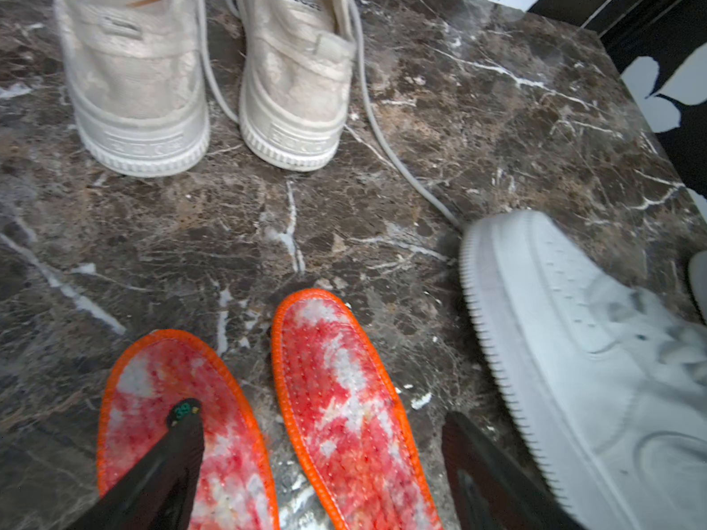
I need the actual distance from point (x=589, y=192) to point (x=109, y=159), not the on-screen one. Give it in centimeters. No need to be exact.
I'd say 49 cm.
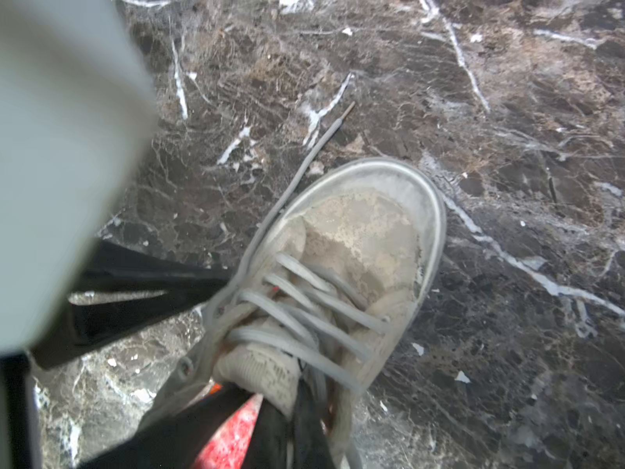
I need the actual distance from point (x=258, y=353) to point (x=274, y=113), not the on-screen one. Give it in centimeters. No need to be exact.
I'd say 19 cm.
